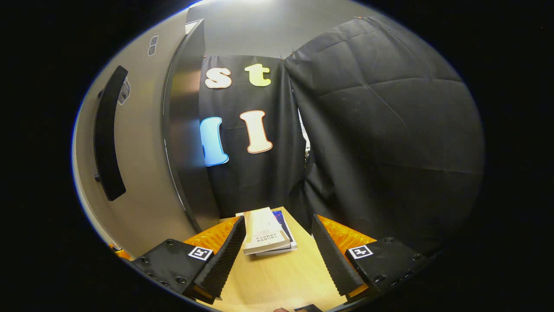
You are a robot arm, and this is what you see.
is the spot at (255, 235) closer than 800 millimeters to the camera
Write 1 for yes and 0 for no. 1
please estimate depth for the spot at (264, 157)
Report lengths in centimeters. ~87.5 centimeters.
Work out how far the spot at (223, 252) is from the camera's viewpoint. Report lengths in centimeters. ~7.2 centimeters.
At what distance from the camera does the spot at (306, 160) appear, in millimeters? ~1013 millimeters.
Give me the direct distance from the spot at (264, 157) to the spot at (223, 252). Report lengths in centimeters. ~81.0 centimeters.
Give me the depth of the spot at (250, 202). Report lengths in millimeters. ~852 millimeters.
